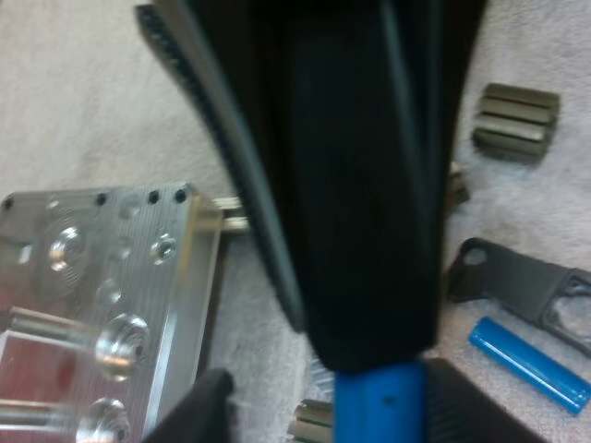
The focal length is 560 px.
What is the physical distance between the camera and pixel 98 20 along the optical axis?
55.2 centimetres

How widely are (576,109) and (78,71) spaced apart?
1.425ft

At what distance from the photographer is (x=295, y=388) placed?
34.7 cm

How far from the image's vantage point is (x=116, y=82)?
1.669 feet

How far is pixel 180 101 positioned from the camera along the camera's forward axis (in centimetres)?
46.9

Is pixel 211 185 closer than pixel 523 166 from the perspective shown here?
No

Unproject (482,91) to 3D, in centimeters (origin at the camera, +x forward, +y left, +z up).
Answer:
(36.3, -11.2, 9.0)

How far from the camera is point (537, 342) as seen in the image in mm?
303

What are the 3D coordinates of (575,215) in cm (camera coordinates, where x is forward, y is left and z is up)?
(31.6, -15.0, 0.9)

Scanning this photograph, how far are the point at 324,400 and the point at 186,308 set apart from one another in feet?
0.329

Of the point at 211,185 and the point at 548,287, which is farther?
the point at 211,185

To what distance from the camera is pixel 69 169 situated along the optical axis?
495 millimetres

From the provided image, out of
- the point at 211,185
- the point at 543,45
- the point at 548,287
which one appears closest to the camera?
the point at 548,287

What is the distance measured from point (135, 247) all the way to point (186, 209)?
0.042 metres

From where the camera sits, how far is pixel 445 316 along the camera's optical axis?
32.6 centimetres

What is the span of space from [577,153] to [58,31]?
19.71 inches

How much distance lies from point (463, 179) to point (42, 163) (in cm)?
37.5

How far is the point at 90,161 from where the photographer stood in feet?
1.599

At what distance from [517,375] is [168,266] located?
8.24 inches

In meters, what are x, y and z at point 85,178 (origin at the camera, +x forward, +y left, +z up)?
(0.483, 0.189, 0.046)

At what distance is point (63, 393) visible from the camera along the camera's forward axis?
34.7 centimetres

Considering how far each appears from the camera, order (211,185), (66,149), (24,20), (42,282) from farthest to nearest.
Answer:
(24,20) > (66,149) > (211,185) > (42,282)

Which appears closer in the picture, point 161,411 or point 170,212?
point 161,411
